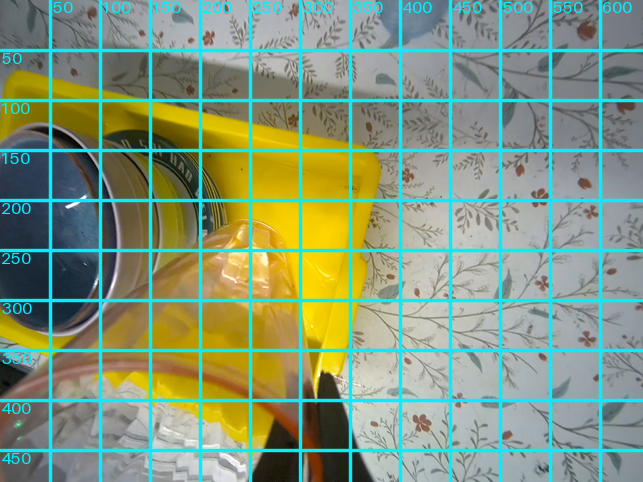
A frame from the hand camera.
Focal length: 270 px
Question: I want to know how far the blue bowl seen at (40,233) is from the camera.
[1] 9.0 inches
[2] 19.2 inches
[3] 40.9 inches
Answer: [1]

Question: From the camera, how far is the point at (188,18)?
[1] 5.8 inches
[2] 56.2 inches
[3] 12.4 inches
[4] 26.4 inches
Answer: [3]

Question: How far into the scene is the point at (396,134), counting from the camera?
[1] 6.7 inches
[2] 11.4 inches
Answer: [2]

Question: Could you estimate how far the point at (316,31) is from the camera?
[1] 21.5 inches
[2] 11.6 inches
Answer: [2]

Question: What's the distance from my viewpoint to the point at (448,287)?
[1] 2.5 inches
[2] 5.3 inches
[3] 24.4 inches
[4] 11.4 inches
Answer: [4]

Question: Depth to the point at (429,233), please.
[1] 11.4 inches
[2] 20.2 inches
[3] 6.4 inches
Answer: [1]

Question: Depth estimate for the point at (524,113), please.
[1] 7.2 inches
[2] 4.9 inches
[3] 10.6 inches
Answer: [3]

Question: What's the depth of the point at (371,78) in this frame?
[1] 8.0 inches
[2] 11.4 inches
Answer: [2]

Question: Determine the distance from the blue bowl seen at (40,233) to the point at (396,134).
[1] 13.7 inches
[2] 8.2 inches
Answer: [1]

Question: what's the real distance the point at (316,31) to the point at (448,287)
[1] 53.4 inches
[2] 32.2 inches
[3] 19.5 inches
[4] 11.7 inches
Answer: [4]

